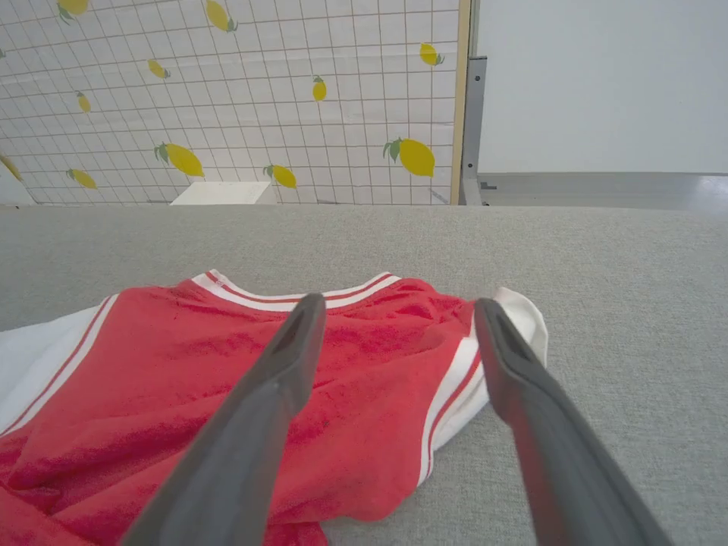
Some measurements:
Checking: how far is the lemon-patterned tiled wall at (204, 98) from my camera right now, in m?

Approx. 0.86 metres.

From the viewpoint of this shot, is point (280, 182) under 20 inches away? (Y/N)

N.

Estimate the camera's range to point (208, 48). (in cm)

Approx. 78 centimetres.

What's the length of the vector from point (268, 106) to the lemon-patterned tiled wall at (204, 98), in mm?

Approx. 149 millimetres.

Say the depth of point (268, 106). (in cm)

Approx. 85 centimetres.

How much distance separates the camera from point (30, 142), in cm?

Approx. 102 centimetres.

